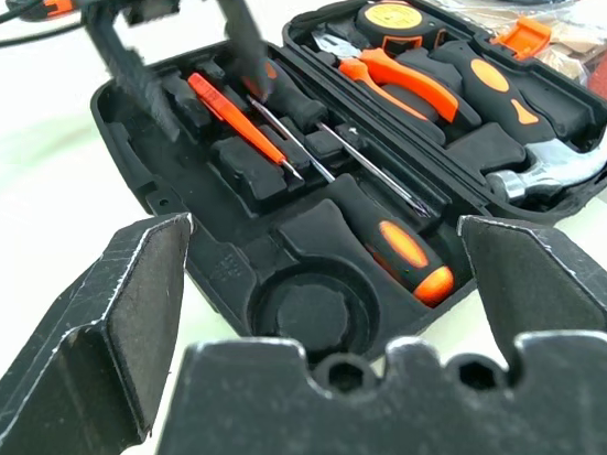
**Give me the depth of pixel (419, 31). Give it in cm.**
The depth is 32.7 cm.

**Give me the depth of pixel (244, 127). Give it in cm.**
The depth is 25.5 cm.

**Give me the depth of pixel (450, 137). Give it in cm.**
The depth is 27.2 cm.

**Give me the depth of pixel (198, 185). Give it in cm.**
The depth is 24.3 cm.

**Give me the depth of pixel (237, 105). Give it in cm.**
The depth is 27.5 cm.

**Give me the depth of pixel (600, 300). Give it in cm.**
The depth is 6.1 cm.

